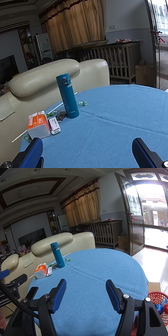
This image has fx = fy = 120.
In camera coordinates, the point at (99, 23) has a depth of 2.877m.
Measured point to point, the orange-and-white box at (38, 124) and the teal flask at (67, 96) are 0.185m apart.
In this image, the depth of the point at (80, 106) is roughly 0.701m.
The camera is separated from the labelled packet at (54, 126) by 0.532m.
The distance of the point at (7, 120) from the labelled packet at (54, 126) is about 0.315m.
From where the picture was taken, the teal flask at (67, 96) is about 0.568m away.
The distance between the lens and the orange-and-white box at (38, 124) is 0.473m.
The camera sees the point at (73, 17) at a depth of 3.318m.
